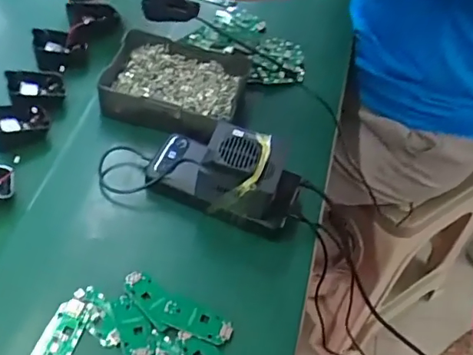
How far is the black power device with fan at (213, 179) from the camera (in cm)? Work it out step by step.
Edges: (160, 147), (294, 204)
True span: about 14.9 cm
Span in the image = sqrt((294 - 160)^2 + (204 - 147)^2) = 146 px
Focal length: about 500 px
Depth = focal length * true span / span in the image = 500 * 14.9 / 146 = 51.0 cm
